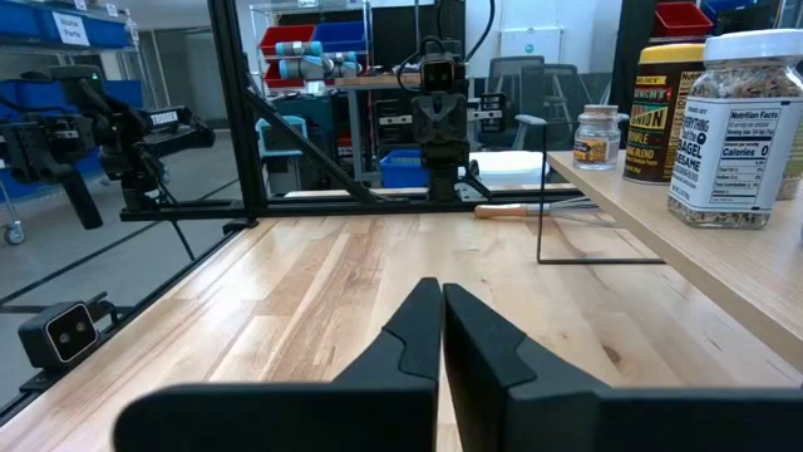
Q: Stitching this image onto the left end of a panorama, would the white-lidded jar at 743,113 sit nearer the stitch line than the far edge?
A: yes
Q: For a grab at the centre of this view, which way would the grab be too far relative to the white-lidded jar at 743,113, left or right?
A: left
